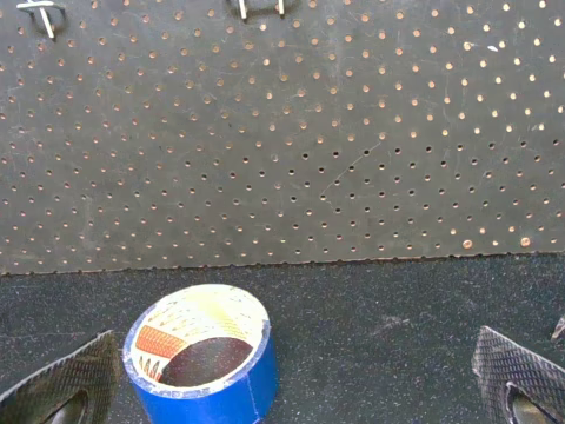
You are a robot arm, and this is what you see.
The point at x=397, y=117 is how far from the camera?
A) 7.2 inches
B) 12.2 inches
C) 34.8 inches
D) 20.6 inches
B
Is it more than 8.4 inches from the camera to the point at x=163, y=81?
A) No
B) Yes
B
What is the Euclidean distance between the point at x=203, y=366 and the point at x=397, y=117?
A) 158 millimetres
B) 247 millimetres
B
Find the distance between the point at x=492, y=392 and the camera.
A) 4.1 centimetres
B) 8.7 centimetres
B
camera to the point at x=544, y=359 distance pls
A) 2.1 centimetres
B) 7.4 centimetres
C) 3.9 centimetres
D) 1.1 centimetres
B
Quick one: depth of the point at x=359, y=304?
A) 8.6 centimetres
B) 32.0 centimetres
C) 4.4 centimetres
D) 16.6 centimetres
B
